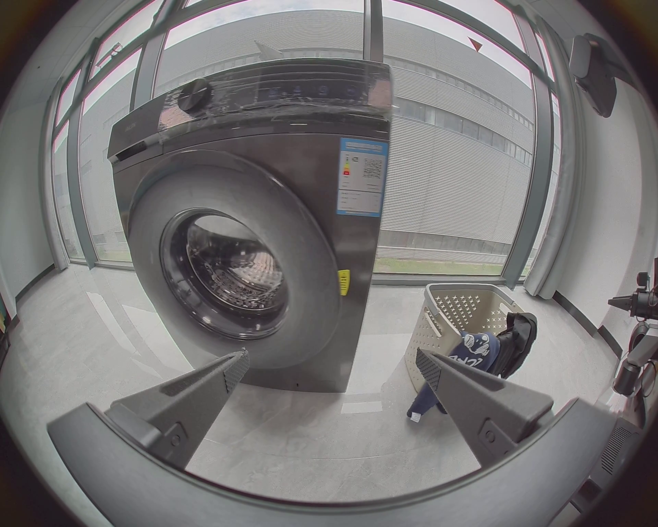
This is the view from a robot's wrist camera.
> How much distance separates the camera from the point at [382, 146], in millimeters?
The point at [382, 146] sits about 216mm away.
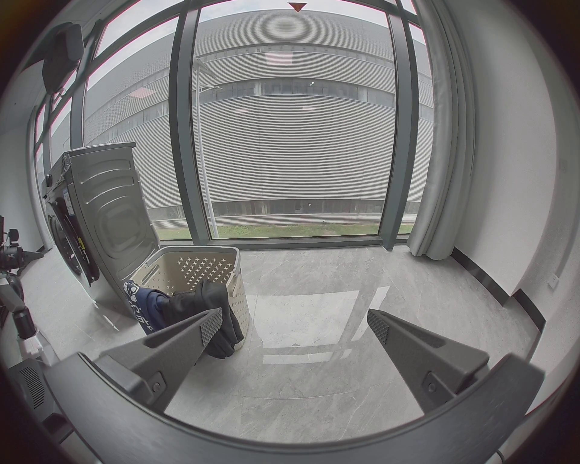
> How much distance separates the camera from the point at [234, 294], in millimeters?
The point at [234, 294] sits about 449mm away.
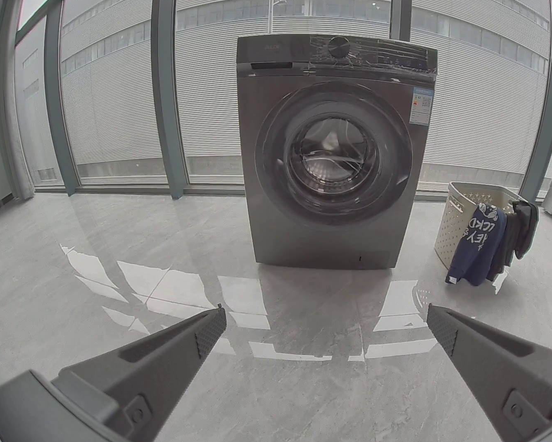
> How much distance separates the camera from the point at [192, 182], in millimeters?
The point at [192, 182] sits about 1670mm away.
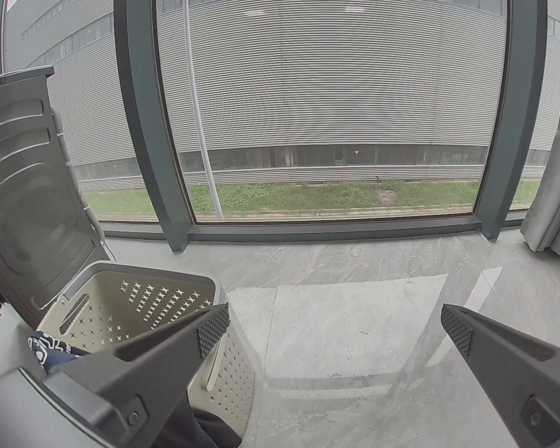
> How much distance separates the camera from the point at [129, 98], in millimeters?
The point at [129, 98] sits about 696mm away.
